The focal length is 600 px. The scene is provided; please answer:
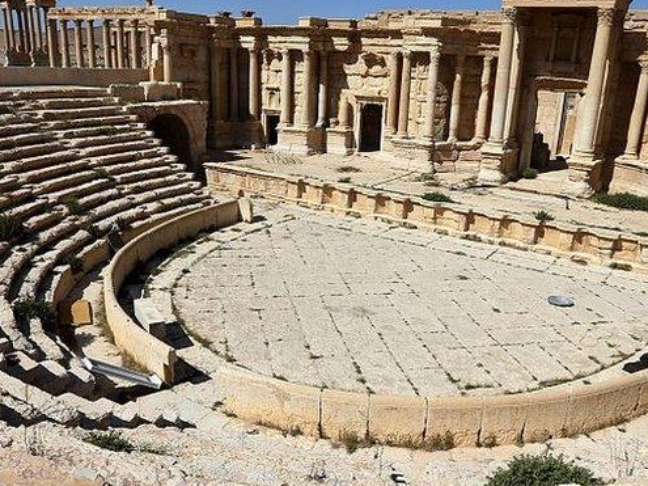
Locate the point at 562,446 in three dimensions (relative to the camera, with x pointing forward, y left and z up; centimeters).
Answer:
(820, -329, -279)

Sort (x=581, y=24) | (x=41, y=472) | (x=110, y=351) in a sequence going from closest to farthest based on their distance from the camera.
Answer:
1. (x=41, y=472)
2. (x=110, y=351)
3. (x=581, y=24)

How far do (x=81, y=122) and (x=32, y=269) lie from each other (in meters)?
8.54

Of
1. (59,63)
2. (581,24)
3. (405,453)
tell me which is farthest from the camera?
(59,63)

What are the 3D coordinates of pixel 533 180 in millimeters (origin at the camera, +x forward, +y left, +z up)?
(22315, -7959, 2395)

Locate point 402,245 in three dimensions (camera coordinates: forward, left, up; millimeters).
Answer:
(16586, -2207, -60)

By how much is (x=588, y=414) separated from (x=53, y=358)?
7.96m

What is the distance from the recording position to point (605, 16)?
1903 centimetres

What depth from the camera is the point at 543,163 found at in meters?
26.0

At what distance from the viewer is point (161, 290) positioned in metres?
13.3

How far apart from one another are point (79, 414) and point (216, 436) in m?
1.82

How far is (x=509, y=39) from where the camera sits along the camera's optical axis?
69.8 ft

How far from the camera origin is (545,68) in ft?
73.6

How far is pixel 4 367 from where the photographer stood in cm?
796

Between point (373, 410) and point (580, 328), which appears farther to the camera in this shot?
point (580, 328)

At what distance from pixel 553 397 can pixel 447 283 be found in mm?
5856

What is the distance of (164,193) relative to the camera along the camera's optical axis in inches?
710

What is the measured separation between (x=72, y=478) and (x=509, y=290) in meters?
11.0

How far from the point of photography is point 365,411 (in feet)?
26.2

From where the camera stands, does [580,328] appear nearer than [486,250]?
Yes

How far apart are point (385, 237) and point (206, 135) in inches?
540

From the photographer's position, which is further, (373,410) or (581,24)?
(581,24)

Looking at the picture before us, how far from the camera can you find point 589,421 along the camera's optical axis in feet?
28.0
